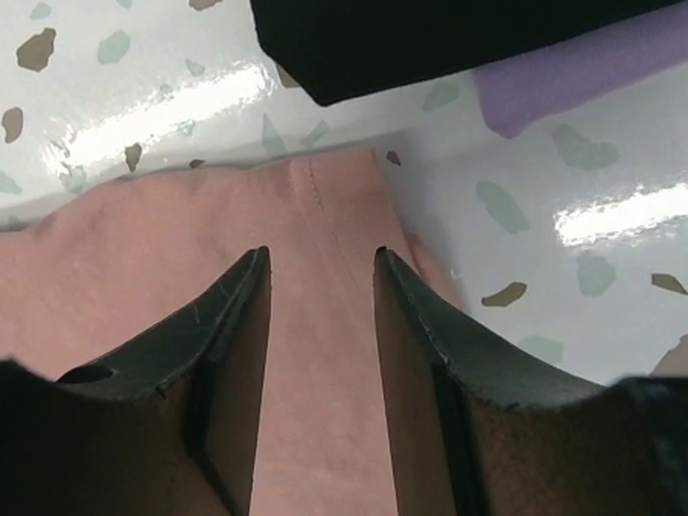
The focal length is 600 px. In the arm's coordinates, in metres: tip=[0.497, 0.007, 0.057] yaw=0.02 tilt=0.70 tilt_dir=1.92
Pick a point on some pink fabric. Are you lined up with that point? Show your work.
Pink fabric: pixel (55, 293)
Spot straight below the gripper: (350, 228)
Offset right in the image ≈ -0.111 m
Offset up in the image ≈ -0.034 m
Image right, in the arm's axes = (cos(yaw), sin(yaw)) = (cos(0.02), sin(0.02)) = (1.000, 0.020)
Image up, in the arm's axes = (-sin(yaw), cos(yaw)) = (-0.020, 1.000)
Move = offset right × image right + offset up × image up = -0.111 × (1.000, 0.020) + (-0.034) × (-0.020, 1.000) = (-0.110, -0.036) m
New position = tip + move = (0.497, 0.007) + (-0.110, -0.036) = (0.387, -0.029) m
Distance to move = √((-0.110)² + (-0.036)²) = 0.116 m
Lined up (within 0.02 m)? 0.116 ≥ 0.02, so no
